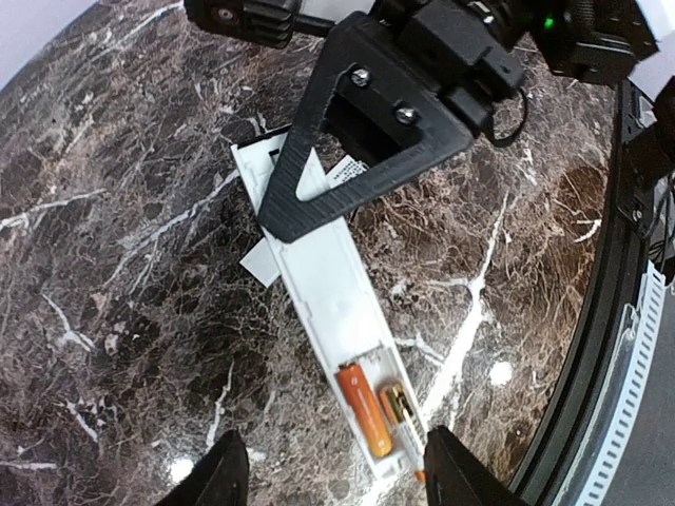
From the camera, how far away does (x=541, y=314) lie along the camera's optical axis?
27.5 cm

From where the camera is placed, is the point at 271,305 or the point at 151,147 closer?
the point at 271,305

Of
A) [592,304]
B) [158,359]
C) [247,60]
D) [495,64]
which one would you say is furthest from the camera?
[247,60]

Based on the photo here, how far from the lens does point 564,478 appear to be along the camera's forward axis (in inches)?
9.13

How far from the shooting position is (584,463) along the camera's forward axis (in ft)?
0.77

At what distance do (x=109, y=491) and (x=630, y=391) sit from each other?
0.48 m

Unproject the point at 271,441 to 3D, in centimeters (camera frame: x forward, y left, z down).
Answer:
(22.9, 4.0, 13.1)

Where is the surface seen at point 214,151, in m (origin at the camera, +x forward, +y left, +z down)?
(0.291, 0.098, -0.088)

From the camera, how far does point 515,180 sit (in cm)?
31.2

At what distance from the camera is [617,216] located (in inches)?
12.45

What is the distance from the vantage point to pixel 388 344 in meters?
0.14

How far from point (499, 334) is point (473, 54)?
228 mm

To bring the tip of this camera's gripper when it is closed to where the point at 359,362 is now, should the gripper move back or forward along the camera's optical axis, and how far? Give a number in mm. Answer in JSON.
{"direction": "forward", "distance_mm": 42}

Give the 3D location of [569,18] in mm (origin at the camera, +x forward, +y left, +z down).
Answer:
(129, -123, -121)

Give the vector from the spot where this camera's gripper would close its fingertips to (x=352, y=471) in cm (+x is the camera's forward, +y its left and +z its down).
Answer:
(13.5, -1.5, 10.2)

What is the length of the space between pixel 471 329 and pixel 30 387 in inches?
14.52

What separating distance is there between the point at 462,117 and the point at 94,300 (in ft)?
0.92

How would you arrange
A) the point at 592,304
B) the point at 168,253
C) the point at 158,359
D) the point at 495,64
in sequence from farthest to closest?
the point at 592,304 > the point at 168,253 > the point at 158,359 > the point at 495,64

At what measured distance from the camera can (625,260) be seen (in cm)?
30.1

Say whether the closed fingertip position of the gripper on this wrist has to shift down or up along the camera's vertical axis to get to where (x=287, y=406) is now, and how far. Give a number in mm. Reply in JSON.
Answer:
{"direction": "down", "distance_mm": 52}

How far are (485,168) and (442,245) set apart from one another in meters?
0.10

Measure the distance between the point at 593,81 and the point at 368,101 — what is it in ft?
0.49

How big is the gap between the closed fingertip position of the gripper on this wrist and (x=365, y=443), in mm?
48

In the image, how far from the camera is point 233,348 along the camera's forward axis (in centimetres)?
24.6

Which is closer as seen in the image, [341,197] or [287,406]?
[341,197]

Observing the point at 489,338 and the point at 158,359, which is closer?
the point at 158,359

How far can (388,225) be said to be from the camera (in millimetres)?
285
